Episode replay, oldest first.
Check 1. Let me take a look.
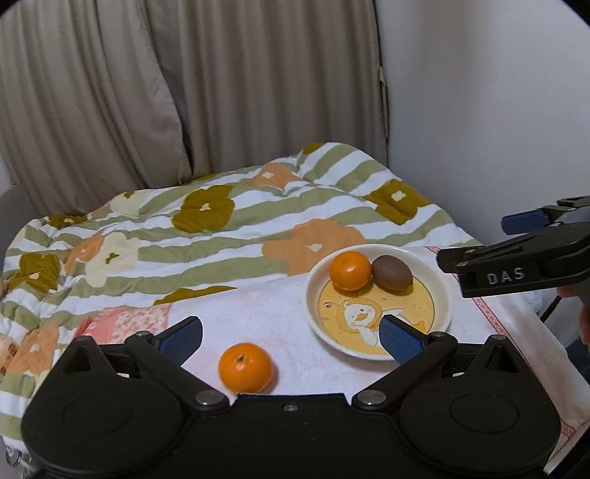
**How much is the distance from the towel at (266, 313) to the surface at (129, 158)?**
about 1245 mm

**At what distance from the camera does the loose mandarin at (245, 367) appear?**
about 270 mm

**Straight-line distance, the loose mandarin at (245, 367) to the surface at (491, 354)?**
about 244 mm

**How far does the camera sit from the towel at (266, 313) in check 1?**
about 382 mm

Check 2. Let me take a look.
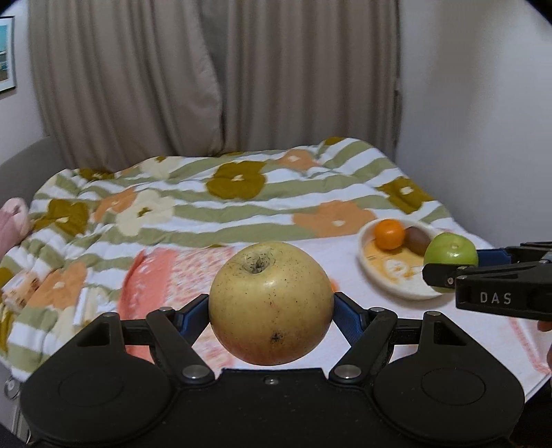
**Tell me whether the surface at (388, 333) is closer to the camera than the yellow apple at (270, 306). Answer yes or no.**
yes

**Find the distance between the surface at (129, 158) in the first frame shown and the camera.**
about 1163 mm

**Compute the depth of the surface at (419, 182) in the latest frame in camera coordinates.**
about 1247 mm

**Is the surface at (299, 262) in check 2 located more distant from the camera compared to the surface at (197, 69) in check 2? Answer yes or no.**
no

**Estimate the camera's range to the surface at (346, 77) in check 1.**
about 1150 mm

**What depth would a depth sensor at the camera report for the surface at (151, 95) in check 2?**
about 1114 mm

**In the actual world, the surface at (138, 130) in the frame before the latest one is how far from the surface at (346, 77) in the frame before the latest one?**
about 1030 mm

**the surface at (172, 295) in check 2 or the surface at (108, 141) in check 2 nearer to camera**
the surface at (172, 295) in check 2

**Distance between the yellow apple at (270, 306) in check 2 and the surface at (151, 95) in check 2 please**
about 1436 mm

